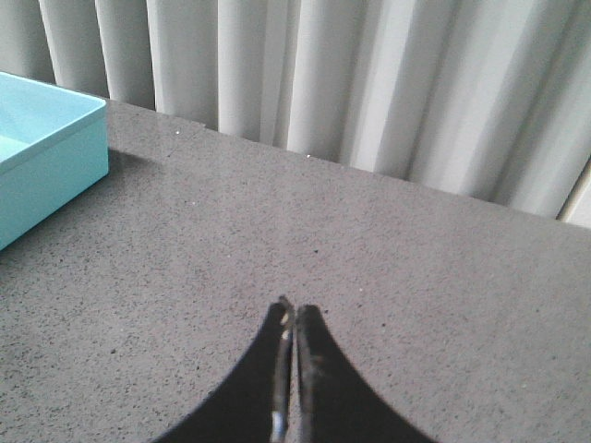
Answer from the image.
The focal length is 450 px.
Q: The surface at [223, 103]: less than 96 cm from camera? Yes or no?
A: yes
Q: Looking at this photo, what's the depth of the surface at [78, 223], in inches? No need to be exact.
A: 21 in
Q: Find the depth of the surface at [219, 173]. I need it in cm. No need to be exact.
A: 65 cm
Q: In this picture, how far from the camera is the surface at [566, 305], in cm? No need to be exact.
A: 50 cm
